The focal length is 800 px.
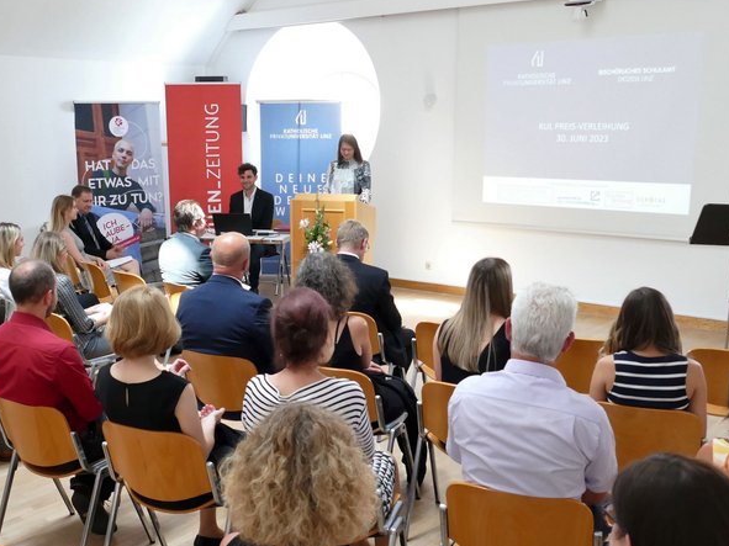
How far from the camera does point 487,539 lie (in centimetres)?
258

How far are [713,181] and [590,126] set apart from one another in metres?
1.31

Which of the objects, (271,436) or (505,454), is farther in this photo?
(505,454)

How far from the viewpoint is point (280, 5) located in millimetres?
10596

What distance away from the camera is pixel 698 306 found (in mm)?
8158

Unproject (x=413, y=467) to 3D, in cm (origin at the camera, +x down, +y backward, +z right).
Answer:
(99, -403, 25)

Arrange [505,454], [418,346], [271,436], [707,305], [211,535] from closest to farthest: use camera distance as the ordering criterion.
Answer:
[271,436]
[505,454]
[211,535]
[418,346]
[707,305]

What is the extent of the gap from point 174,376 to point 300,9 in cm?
813

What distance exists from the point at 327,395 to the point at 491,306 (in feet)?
3.83

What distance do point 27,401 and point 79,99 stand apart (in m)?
7.19

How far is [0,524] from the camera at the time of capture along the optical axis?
357 centimetres

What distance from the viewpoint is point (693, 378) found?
130 inches

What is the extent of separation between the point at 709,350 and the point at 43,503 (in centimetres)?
352

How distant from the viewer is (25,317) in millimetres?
3525

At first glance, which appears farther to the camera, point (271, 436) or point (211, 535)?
point (211, 535)

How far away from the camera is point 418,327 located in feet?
15.8

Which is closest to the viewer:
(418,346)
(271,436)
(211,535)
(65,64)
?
(271,436)

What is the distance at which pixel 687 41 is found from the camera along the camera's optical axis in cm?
788

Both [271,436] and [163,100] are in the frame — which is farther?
[163,100]

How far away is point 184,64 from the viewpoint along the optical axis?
11.1 metres

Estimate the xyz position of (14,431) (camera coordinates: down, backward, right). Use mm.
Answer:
(701, -3397, -1544)

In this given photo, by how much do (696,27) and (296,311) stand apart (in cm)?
649

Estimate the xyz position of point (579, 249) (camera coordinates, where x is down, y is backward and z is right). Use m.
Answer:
(-0.24, -8.83, 2.29)
